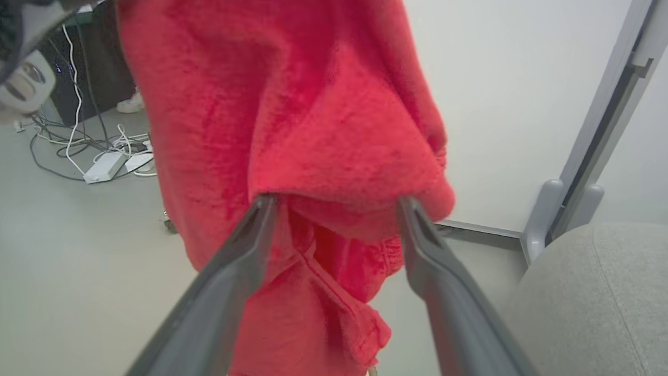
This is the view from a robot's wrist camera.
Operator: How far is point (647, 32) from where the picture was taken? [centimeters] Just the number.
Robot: 46.6
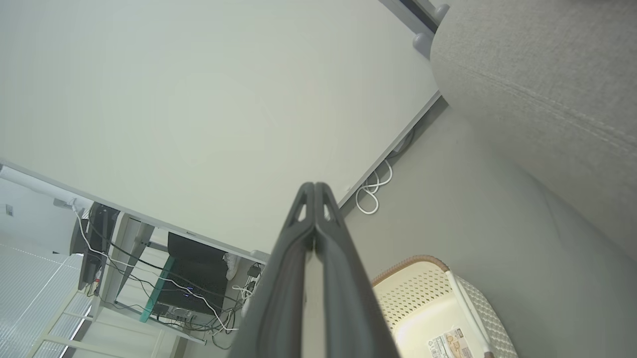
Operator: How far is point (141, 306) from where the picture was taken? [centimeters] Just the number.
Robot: 172.9
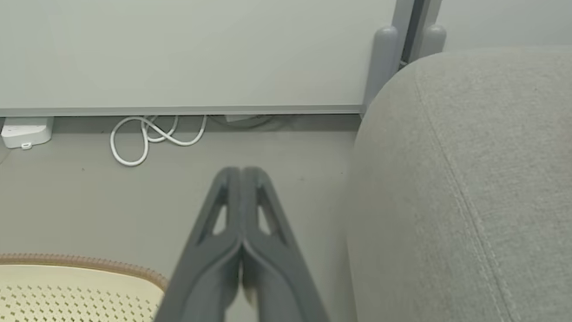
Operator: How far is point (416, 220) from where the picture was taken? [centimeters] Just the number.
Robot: 33.0
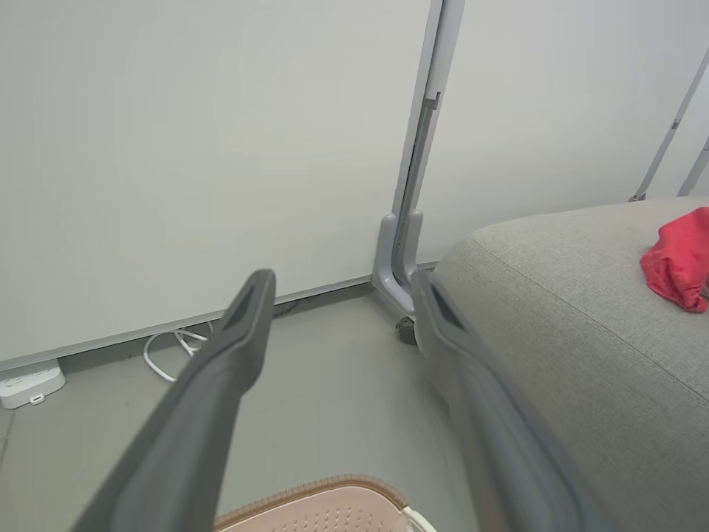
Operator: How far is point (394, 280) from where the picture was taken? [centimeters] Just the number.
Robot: 88.7
